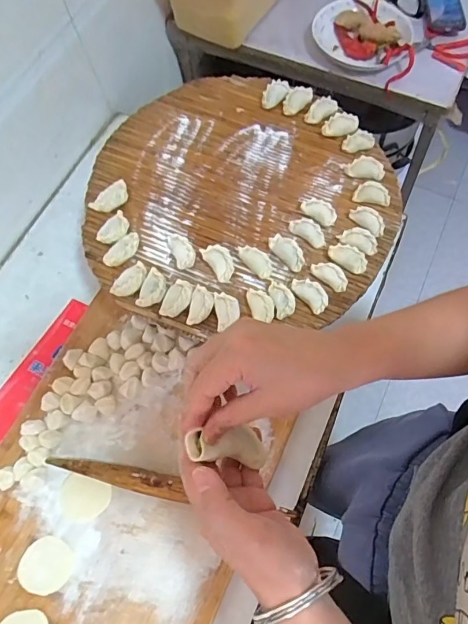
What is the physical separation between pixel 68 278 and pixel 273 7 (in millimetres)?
727

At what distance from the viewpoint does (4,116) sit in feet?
2.49

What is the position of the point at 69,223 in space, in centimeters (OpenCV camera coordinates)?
(-28.5, -15.2, 85.7)

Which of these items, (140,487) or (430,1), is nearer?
(140,487)

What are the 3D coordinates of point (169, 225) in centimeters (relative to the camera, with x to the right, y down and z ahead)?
(-8.8, -12.2, 67.6)

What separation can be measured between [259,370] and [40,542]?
0.49 m

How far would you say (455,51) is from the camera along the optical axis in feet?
2.92

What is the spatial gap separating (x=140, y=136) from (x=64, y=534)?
601mm

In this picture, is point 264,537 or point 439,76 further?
point 439,76

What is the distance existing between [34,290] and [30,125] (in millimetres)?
266

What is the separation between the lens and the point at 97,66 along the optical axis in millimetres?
898

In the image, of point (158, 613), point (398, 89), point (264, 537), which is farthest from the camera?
point (398, 89)

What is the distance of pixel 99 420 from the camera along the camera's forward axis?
656 millimetres

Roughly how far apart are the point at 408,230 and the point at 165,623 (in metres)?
1.45

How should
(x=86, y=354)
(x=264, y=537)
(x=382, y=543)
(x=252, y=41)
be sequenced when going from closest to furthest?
(x=264, y=537)
(x=382, y=543)
(x=86, y=354)
(x=252, y=41)

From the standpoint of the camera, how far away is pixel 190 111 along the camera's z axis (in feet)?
2.54

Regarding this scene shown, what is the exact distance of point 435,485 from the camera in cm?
32.8

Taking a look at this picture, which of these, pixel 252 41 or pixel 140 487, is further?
pixel 252 41

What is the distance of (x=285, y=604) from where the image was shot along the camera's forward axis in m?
0.25

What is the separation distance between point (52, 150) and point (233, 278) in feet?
1.46

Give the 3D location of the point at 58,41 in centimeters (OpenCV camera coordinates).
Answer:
(-27.2, -43.0, 80.5)

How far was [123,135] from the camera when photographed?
76.7cm

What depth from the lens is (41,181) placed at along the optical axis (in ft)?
2.77
